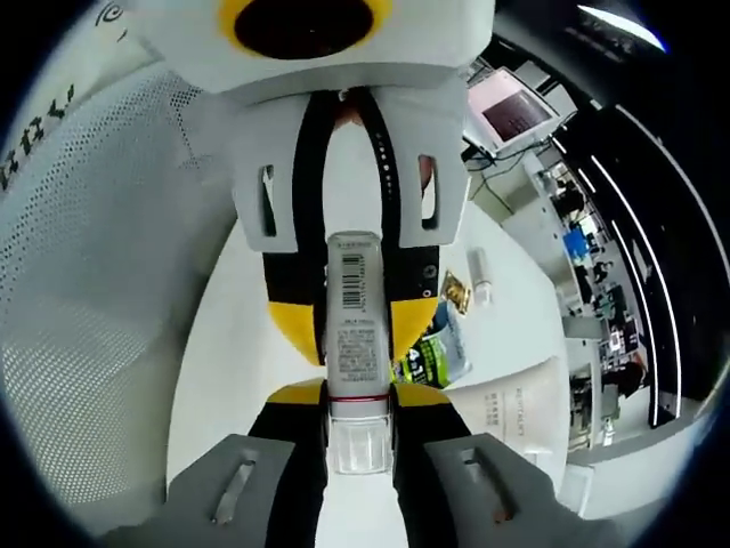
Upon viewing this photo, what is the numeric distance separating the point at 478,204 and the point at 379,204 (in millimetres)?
2711

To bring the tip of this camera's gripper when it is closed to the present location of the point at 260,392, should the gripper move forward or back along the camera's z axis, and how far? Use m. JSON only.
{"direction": "forward", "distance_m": 0.054}

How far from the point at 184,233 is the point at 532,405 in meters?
0.326

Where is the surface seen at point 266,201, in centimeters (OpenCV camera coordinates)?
(-3.6, -2.8, 8.5)

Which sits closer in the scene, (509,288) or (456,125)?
(456,125)

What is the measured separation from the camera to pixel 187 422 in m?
0.134

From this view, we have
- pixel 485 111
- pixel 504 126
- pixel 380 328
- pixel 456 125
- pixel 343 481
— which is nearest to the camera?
pixel 456 125

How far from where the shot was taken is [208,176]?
23.6cm

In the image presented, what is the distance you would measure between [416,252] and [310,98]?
0.068m

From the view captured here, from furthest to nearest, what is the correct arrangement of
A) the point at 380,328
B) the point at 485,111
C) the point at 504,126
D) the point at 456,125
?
the point at 485,111
the point at 504,126
the point at 380,328
the point at 456,125

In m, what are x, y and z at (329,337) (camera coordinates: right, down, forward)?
(-0.015, 0.029, 0.110)

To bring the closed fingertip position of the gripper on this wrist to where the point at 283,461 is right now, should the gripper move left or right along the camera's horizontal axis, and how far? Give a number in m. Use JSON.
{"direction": "left", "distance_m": 0.032}

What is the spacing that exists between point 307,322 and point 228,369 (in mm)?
131

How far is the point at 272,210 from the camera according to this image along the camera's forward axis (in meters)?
0.088

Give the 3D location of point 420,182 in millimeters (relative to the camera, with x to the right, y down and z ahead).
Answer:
(21, -32, 77)

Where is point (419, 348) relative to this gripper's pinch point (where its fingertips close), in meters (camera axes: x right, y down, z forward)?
(0.063, 0.038, 0.162)

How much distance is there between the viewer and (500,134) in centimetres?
48.4

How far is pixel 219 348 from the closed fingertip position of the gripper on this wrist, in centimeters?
14.4

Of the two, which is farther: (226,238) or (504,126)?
(504,126)

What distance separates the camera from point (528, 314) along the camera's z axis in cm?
54.7

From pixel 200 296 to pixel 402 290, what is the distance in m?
0.194

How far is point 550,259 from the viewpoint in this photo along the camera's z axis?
1.926 meters

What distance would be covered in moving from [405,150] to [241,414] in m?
0.220

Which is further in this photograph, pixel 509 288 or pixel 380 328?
pixel 509 288

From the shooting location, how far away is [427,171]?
8.0cm

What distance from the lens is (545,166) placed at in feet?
10.823

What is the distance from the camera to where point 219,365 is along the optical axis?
0.566ft
